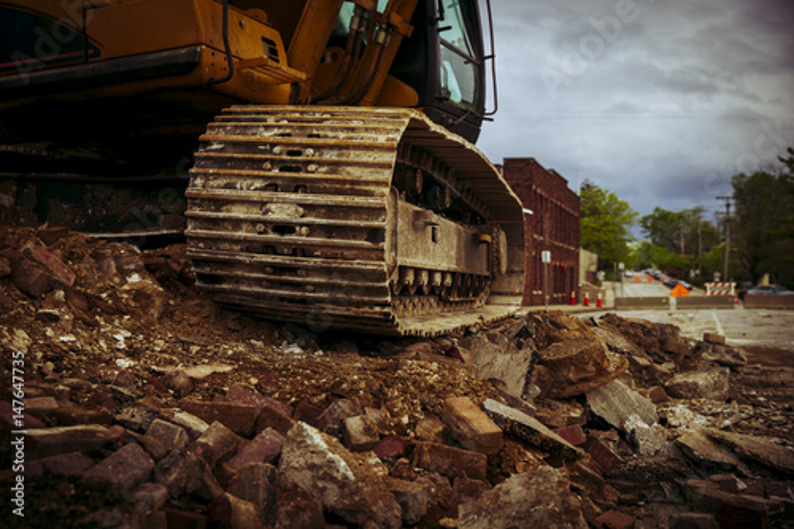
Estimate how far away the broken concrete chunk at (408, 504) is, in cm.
288.1
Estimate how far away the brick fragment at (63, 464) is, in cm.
231.4
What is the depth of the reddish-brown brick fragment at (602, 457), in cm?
411.7
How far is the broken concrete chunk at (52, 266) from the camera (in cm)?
416.8
